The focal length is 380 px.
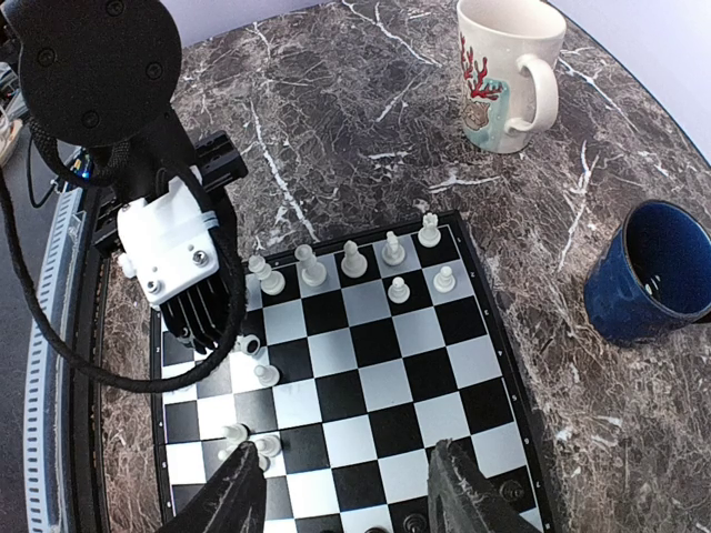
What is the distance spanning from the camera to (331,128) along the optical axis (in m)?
0.398

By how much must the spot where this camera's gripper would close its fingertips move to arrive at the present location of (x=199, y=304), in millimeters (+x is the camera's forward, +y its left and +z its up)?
(63, 64, 36)

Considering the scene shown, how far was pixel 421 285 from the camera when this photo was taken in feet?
0.917

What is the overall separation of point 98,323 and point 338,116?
1.124ft

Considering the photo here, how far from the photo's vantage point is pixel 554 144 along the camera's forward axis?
0.343m

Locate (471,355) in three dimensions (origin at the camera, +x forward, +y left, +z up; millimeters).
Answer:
(250, -88, -61)

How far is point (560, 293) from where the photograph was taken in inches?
10.76

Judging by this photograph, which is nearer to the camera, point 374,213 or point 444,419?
point 444,419

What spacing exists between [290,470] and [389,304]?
0.451 ft

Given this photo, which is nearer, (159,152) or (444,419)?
(159,152)

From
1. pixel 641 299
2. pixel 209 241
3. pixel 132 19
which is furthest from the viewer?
pixel 641 299

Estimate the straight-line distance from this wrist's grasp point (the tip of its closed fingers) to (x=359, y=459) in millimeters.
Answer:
155

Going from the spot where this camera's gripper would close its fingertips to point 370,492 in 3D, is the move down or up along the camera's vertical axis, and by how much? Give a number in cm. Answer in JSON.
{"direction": "down", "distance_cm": 9.4}

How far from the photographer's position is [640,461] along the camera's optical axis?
20.0 centimetres

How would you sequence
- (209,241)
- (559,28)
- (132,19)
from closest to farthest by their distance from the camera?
(132,19), (209,241), (559,28)

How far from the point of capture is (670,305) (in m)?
0.221

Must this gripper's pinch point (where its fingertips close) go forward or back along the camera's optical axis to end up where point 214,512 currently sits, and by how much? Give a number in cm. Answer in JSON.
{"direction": "back", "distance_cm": 3.2}

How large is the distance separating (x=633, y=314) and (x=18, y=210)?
2.519ft

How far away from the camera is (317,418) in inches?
9.69

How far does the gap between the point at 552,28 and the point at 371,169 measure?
218mm

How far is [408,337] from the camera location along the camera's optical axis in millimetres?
263

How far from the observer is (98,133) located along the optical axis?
0.344ft

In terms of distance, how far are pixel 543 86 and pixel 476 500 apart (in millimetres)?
262

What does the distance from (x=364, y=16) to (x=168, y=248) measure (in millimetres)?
543

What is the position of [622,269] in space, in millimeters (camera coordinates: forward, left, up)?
(197, -175, -1)

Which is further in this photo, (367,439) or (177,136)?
(367,439)

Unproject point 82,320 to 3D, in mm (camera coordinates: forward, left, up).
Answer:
(336, 278, -56)
